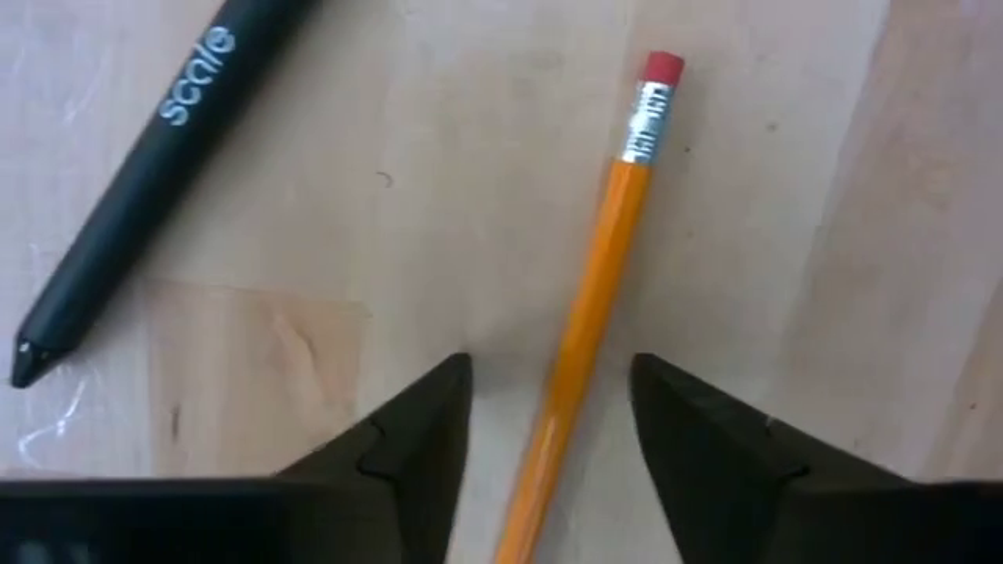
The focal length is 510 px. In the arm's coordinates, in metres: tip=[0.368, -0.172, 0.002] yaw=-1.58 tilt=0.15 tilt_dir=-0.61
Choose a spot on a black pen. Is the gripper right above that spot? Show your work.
Black pen: pixel (133, 173)
Where the gripper would land: (552, 375)
Offset right in the picture ≈ -0.072 m
Offset up in the picture ≈ 0.043 m
Picture right, in the arm's axes = (cos(yaw), sin(yaw)) = (cos(-1.58), sin(-1.58)) = (-0.009, -1.000)
Picture up, in the arm's axes = (-sin(yaw), cos(yaw)) = (1.000, -0.009)
Move = offset right * picture right + offset up * picture up = -0.072 * (-0.009, -1.000) + 0.043 * (1.000, -0.009) = (0.044, 0.072) m
Target = tip + move = (0.368, -0.172) + (0.044, 0.072) = (0.412, -0.100) m
Length of the move = sqrt(0.044^2 + 0.072^2) = 0.084 m
Lined up (within 0.02 m)? 0.084 >= 0.02, so no
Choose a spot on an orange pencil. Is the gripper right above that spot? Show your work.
Orange pencil: pixel (588, 321)
Where the gripper would land: (552, 375)
Offset right in the picture ≈ 0.006 m
Offset up in the picture ≈ 0.015 m
Picture right, in the arm's axes = (cos(yaw), sin(yaw)) = (cos(-1.58), sin(-1.58)) = (-0.009, -1.000)
Picture up, in the arm's axes = (-sin(yaw), cos(yaw)) = (1.000, -0.009)
Move = offset right * picture right + offset up * picture up = 0.006 * (-0.009, -1.000) + 0.015 * (1.000, -0.009) = (0.015, -0.006) m
Target = tip + move = (0.368, -0.172) + (0.015, -0.006) = (0.383, -0.178) m
Length of the move = sqrt(0.015^2 + (-0.006)^2) = 0.016 m
Lined up (within 0.02 m)? 0.016 < 0.02, so yes
